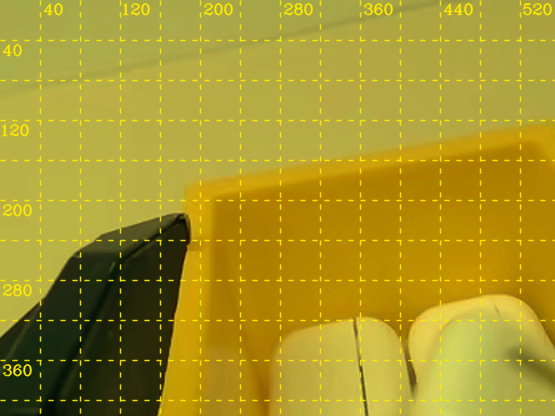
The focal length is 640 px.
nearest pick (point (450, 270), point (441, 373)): point (441, 373)
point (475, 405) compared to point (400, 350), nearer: point (475, 405)
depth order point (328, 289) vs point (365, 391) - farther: point (328, 289)
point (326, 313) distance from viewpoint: 214 mm
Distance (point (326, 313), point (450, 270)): 44 mm
